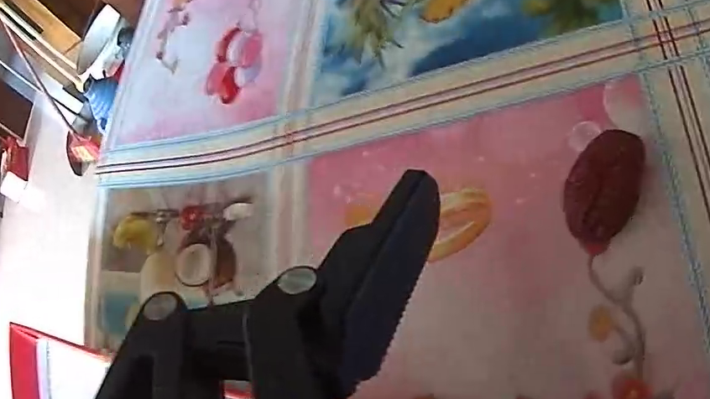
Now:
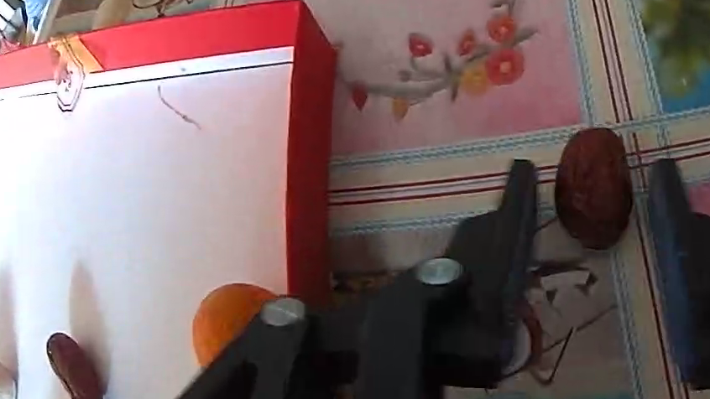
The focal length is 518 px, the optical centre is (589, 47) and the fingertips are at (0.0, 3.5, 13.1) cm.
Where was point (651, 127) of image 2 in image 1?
out of view
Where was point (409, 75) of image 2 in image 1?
out of view
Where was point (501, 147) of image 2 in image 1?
out of view
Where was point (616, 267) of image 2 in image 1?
out of view
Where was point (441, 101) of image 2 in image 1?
out of view
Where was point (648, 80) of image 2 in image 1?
out of view
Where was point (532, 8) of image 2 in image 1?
[666, 363]
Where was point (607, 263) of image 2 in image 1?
out of view
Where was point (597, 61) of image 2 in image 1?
out of view
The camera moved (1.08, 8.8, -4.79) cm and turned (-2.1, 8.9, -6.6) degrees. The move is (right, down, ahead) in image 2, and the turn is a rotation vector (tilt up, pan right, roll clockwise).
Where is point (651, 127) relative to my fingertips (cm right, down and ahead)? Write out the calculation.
Same point in image 1: out of view, so can't triangulate
Depth by eye: about 14.0 cm
Right of the camera = (x - centre x) * depth / focal length = (651 - 589) * 14.0 / 518 = 1.7 cm
Down from the camera = (y - centre y) * depth / focal length = (127 - 47) * 14.0 / 518 = 2.2 cm
Offset = (right, down, depth) - fingertips = (1.7, 2.2, 14.0) - (0.0, 3.5, 13.1) = (1.7, -1.3, 0.9) cm
Between the fingers? maybe
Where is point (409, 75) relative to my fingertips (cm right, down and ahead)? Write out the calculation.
Same point in image 1: out of view, so can't triangulate
Depth by eye: about 15.1 cm
Right of the camera: about -5.5 cm
Down from the camera: about 0.9 cm
Offset = (right, down, depth) - fingertips = (-5.5, 0.9, 15.1) - (0.0, 3.5, 13.1) = (-5.5, -2.6, 2.0) cm
Between the fingers? no
